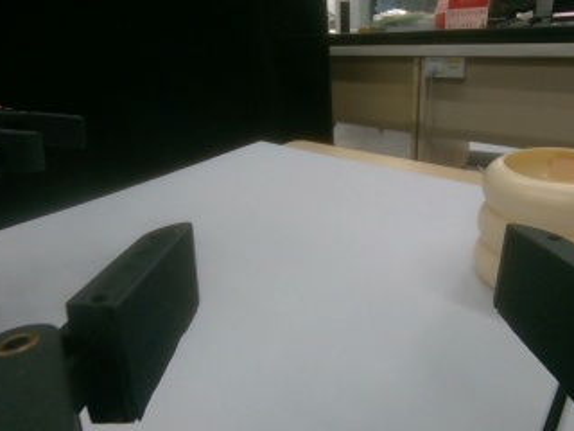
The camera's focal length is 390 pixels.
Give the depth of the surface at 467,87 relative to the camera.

around 163cm

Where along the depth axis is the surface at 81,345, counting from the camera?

around 7cm

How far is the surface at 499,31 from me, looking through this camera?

around 139cm

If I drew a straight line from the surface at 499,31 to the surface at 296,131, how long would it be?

around 84cm

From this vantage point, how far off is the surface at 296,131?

around 144cm

